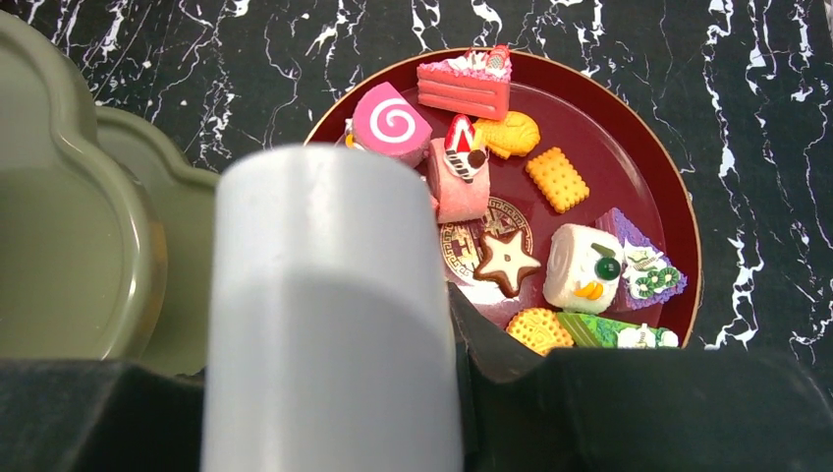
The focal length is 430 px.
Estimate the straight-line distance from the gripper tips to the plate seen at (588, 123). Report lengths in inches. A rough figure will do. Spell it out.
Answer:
Eleven inches
